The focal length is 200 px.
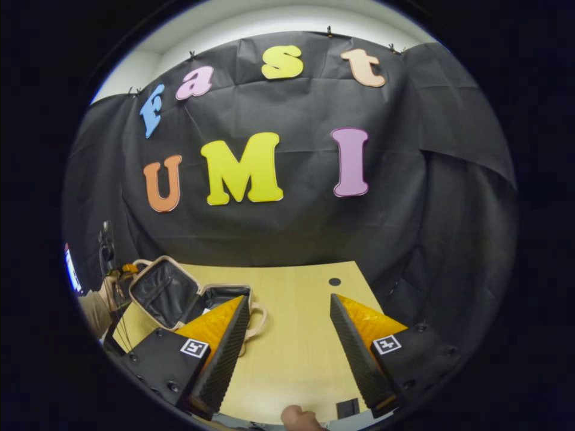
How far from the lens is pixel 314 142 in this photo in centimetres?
72.8

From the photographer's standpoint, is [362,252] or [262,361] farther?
[362,252]

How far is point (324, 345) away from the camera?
48.7cm

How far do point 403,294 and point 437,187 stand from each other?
79.3 centimetres

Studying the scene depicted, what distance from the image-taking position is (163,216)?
89.3 centimetres

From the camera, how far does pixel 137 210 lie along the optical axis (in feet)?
2.941

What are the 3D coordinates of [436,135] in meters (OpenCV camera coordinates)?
(0.695, -0.451, 0.654)

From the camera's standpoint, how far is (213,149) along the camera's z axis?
0.754 metres

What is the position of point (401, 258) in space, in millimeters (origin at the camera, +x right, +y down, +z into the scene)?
(633, 252, 933)

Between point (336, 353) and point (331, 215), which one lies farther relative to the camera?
point (331, 215)

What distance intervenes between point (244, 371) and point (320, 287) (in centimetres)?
51.3

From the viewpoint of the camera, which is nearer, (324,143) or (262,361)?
(262,361)

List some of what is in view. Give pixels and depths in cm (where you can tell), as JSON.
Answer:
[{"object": "suitcase", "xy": [187, 296]}, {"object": "counter", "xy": [294, 335], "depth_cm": 54.1}]

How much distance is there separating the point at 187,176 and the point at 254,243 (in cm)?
48.0

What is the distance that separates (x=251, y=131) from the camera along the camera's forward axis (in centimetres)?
72.6

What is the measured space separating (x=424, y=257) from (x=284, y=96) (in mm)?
1138

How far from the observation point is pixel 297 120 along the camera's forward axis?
2.303 ft

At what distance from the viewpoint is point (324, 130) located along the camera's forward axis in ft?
2.335
